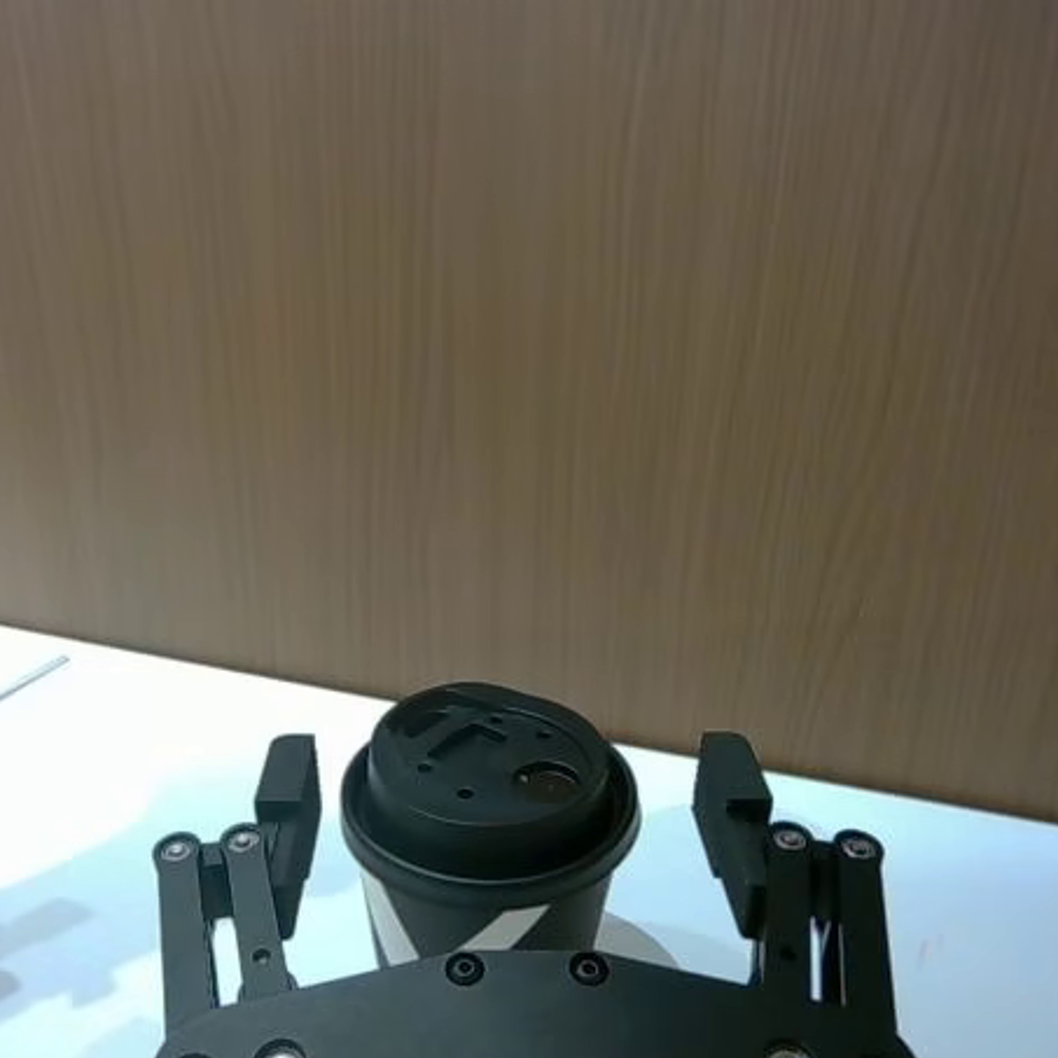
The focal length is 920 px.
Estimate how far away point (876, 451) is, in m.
0.392
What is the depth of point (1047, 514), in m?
0.380
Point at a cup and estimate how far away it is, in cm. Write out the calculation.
Pixel: (489, 806)
Edge pixels: (345, 830), (636, 807)
Span in pixels = sqrt((636 - 345)^2 + (830 - 807)^2) = 292 px
Actual span ≈ 8.6 cm
Distance from the camera = focal length * actual span / span in pixels = 920 * 8.6 / 292 = 27.1 cm
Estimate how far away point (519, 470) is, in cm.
44.5
